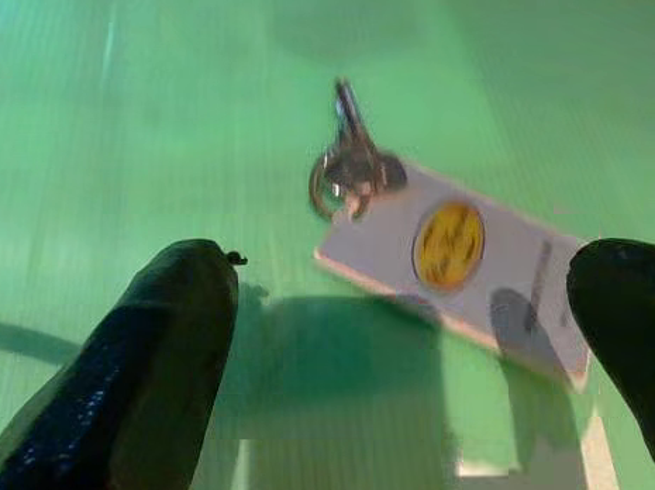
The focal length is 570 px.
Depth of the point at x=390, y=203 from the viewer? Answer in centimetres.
about 16.3 cm
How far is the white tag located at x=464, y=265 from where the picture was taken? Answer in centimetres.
about 15.5 cm
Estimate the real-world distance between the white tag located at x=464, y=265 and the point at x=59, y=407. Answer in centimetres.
about 11.4 cm
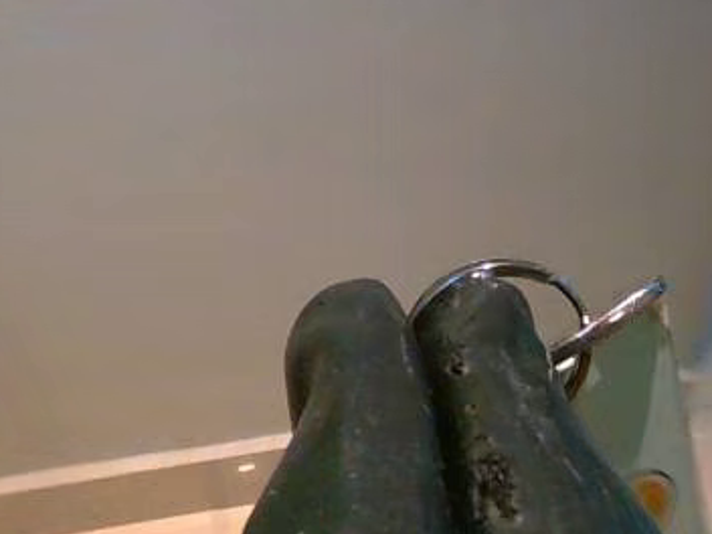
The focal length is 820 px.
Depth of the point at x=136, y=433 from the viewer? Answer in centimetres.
about 88.7 cm
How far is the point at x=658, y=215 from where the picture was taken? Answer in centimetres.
about 85.0 cm
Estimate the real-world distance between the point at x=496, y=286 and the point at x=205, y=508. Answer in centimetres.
about 91.8 cm
